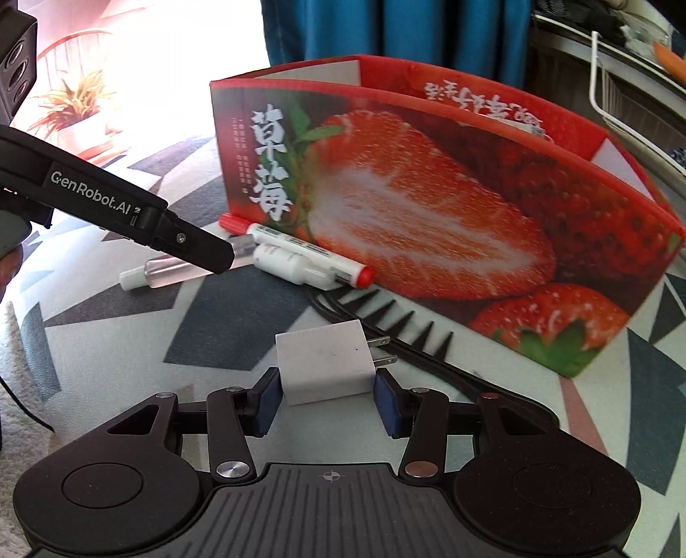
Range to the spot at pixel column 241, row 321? I'd estimate 199 millimetres.
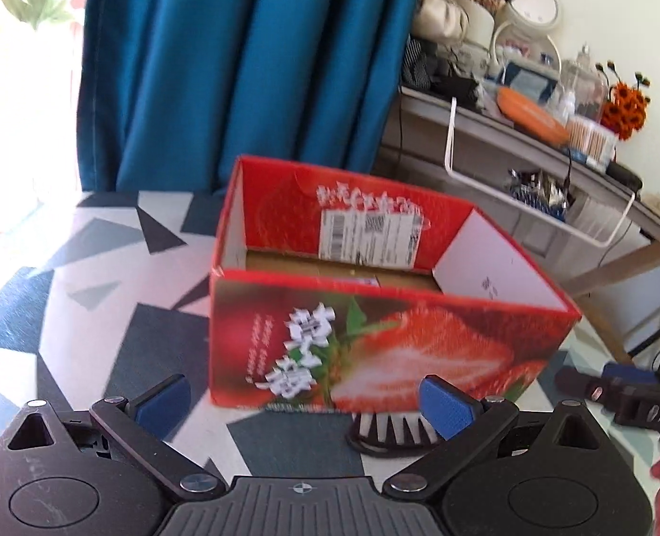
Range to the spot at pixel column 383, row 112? I'd estimate 467 millimetres.
